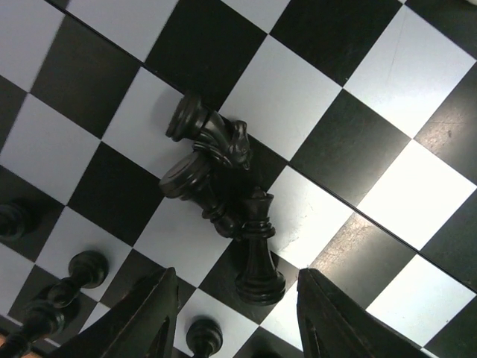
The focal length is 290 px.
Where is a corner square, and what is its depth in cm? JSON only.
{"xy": [206, 45], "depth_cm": 10.0}
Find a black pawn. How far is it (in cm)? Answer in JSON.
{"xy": [204, 339], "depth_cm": 12.0}
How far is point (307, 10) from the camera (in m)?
0.10
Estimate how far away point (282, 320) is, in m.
0.12
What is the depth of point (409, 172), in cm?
10.7
